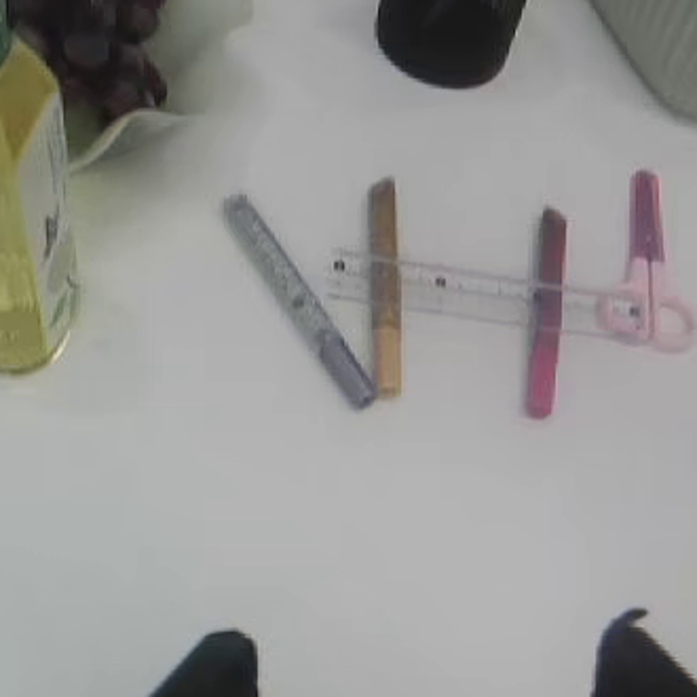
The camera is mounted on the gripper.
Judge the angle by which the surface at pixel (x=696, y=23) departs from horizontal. Approx. 83°
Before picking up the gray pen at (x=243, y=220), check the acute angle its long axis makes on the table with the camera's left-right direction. Approx. 59°
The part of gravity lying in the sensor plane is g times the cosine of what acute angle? Approx. 54°
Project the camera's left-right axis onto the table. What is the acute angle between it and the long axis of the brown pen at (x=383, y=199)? Approx. 89°
